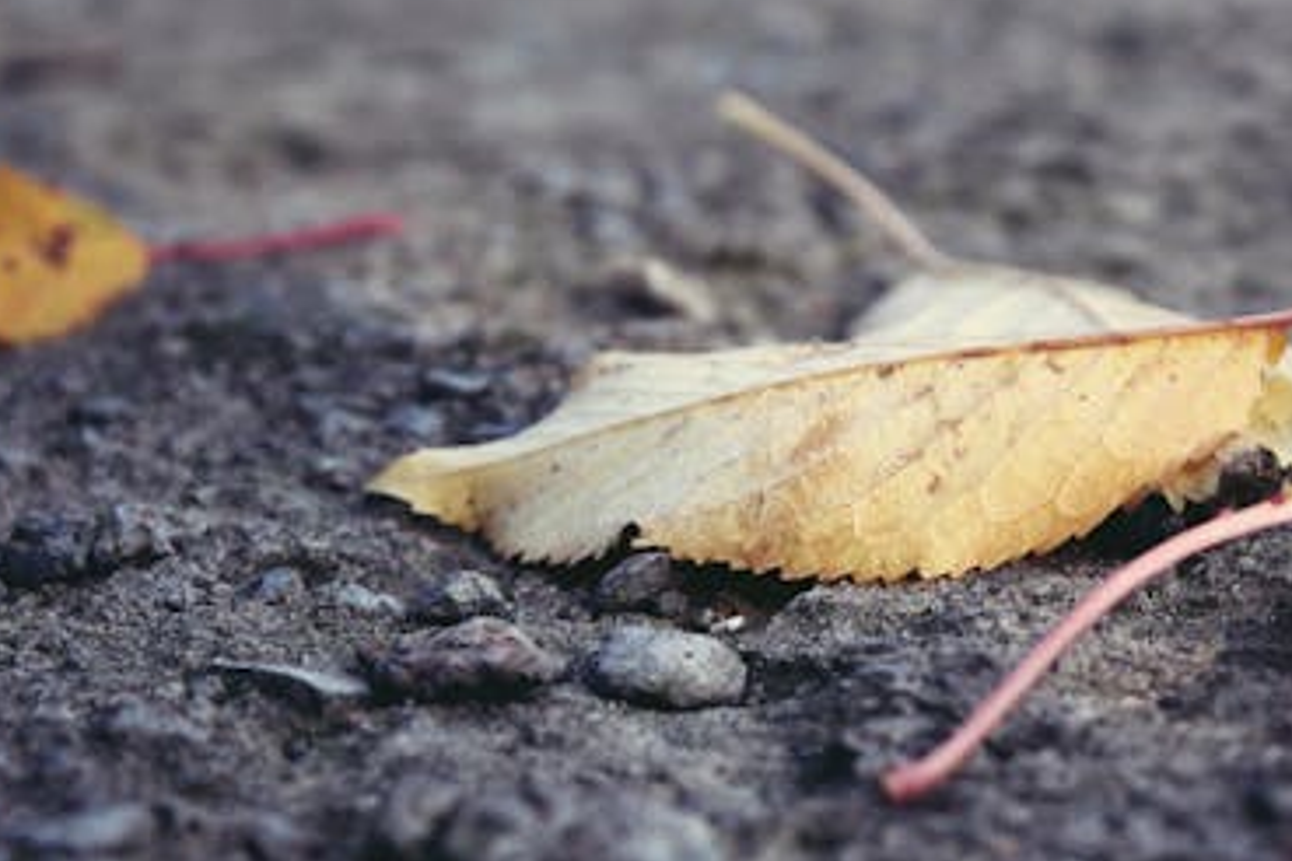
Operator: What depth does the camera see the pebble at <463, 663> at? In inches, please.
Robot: Roughly 6.7 inches.
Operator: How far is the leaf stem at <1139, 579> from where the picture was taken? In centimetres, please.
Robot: Depth: 16.5 centimetres.
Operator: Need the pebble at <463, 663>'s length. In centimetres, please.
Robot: 1.2 centimetres or so.
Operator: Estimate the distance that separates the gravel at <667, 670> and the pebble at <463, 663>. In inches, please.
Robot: It's about 0.5 inches.
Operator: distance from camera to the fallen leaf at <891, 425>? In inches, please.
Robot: Roughly 7.0 inches from the viewpoint.
